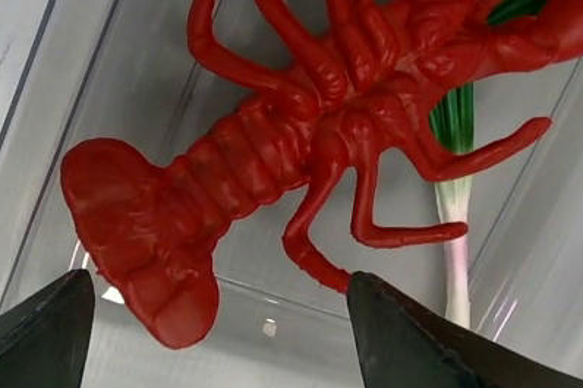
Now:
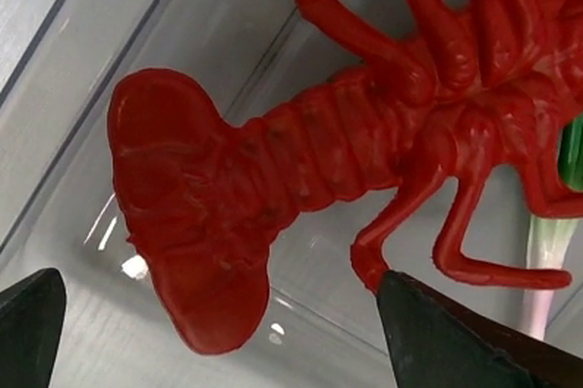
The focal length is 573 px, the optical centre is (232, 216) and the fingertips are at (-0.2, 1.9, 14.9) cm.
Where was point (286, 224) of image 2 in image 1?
[222, 232]
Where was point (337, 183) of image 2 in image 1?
[258, 191]
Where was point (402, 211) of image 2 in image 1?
[315, 203]
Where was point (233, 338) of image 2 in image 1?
[197, 332]
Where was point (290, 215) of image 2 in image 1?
[224, 225]
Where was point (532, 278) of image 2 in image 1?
[435, 233]
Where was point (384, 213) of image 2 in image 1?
[301, 206]
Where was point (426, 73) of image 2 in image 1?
[307, 93]
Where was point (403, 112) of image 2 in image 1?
[297, 125]
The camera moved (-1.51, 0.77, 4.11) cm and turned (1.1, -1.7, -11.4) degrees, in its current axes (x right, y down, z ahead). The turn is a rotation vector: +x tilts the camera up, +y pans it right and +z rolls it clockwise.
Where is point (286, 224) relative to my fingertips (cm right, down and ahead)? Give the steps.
Match in image 1: (222, 232)
Lens distortion: small
Corrected for the turn = (222, 232) rotated by (-1.1, 1.7, 11.4) degrees = (235, 242)
Disparity in x = 235 − 286 = -51 px
Pixels from centre = 235 − 232 = 3 px
Depth = (focal length × move right − pixels from centre × move ahead) ÷ disparity = (573 × (-1.51) − 3 × 4.11) ÷ (-51) = (-865.23 − 12.33) ÷ (-51) = -877.56 ÷ (-51) = 17.2 cm
Right of the camera = (x − centre x) × depth ÷ focal length = (286 − 232) × 17.2 ÷ 573 = 1.6 cm
Down from the camera = (y − centre y) × depth ÷ focal length = (224 − 216) × 17.2 ÷ 573 = 0.2 cm
Offset = (right, down, depth) − fingertips = (1.6, 0.2, 17.2) − (-0.2, 1.9, 14.9) = (1.8, -1.7, 2.3) cm
Is that point where the fingertips would close? no
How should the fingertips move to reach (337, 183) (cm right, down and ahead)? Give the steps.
Match in image 1: (258, 191)
Lens distortion: small
Corrected for the turn = (258, 191) rotated by (-1.1, 1.7, 11.4) degrees = (278, 209)
Disparity in x = 278 − 337 = -59 px
Pixels from centre = 278 − 232 = 46 px
Depth = (focal length × move right − pixels from centre × move ahead) ÷ disparity = (573 × (-1.51) − 46 × 4.11) ÷ (-59) = (-865.23 − 189.06) ÷ (-59) = -1054.29 ÷ (-59) = 17.9 cm
Right of the camera = (x − centre x) × depth ÷ focal length = (337 − 232) × 17.9 ÷ 573 = 3.3 cm
Down from the camera = (y − centre y) × depth ÷ focal length = (183 − 216) × 17.9 ÷ 573 = -1.0 cm
Offset = (right, down, depth) − fingertips = (3.3, -1.0, 17.9) − (-0.2, 1.9, 14.9) = (3.5, -2.9, 3.0) cm
Is that point where the fingertips would close? no
